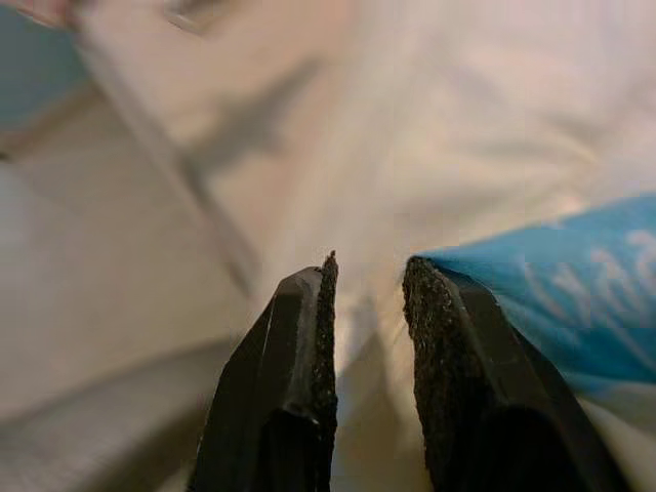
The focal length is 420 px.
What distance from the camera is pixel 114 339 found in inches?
33.70

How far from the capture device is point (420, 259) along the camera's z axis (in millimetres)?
96

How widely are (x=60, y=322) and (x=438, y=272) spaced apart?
1023 millimetres

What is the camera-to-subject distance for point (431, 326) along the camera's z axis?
0.283 ft

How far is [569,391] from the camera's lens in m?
0.063

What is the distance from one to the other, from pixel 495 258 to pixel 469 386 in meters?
0.038

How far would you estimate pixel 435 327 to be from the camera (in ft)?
0.270

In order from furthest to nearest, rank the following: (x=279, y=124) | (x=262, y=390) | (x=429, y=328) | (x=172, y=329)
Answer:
(x=172, y=329), (x=279, y=124), (x=429, y=328), (x=262, y=390)

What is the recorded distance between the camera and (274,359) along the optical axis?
6.7 centimetres

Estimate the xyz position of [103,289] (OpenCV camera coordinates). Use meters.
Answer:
(-0.492, 0.104, 0.908)

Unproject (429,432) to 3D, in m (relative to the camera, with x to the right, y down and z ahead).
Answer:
(0.020, 0.038, 0.082)

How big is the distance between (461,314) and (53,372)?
3.319 feet

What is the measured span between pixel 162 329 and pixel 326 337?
0.840m

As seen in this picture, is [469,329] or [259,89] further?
[259,89]

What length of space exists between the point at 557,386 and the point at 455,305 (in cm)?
2.0

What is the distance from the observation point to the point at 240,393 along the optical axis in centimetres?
6.3

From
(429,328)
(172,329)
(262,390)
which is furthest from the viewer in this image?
(172,329)

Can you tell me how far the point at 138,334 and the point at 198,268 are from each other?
0.582 ft

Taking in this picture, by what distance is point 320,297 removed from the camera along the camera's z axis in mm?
81

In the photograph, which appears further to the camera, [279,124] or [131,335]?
[131,335]

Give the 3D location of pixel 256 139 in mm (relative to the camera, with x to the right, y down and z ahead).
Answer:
(-55, -80, 325)

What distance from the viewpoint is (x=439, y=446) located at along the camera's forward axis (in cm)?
7.5

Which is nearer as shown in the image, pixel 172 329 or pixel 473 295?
pixel 473 295
